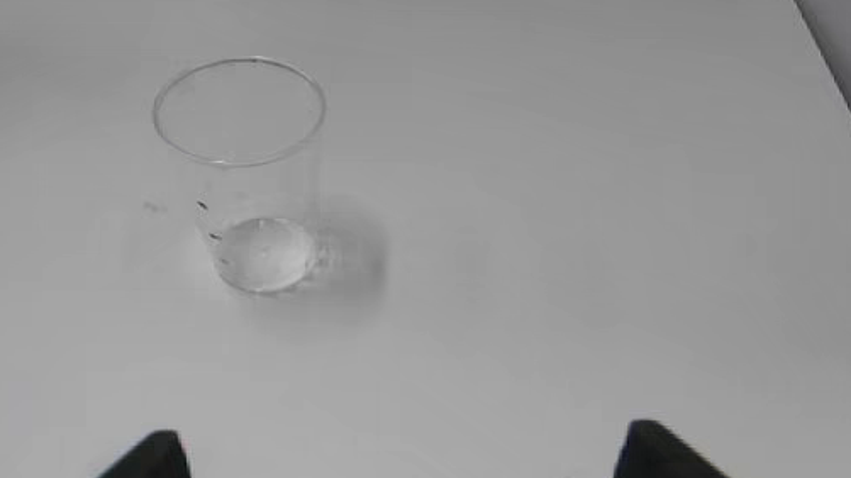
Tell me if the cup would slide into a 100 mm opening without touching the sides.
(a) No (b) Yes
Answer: (b) Yes
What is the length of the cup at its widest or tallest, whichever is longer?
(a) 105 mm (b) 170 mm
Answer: (a) 105 mm
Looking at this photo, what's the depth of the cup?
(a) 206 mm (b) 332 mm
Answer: (b) 332 mm
